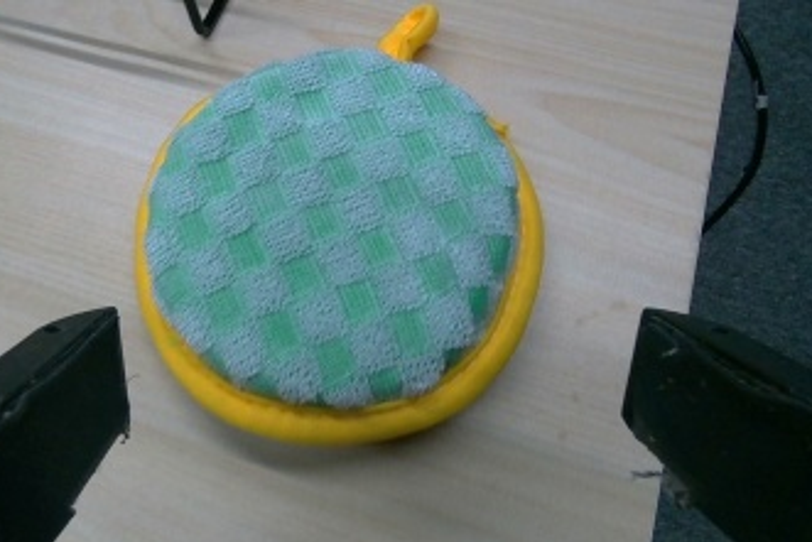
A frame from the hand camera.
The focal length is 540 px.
the green-and-white checked knitted cloth grip opening ... 9.7 cm
